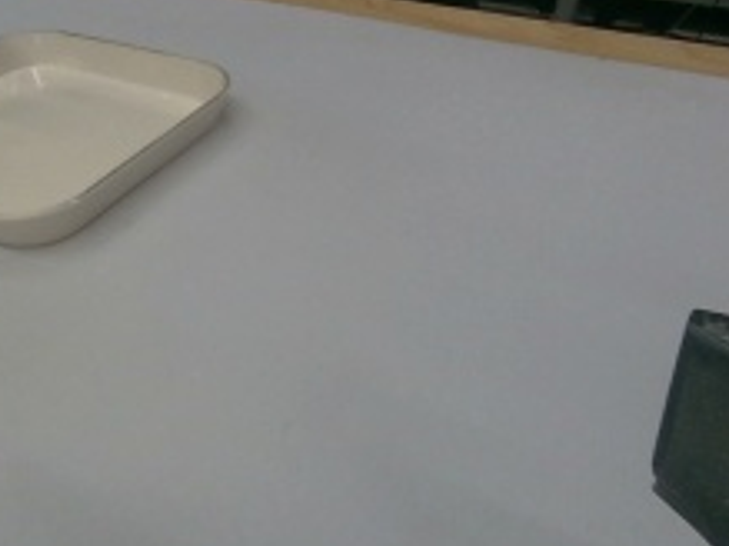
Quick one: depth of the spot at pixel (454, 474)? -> 19.7 centimeters
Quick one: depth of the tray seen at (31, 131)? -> 32.5 centimeters
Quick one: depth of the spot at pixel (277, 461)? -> 19.4 centimeters
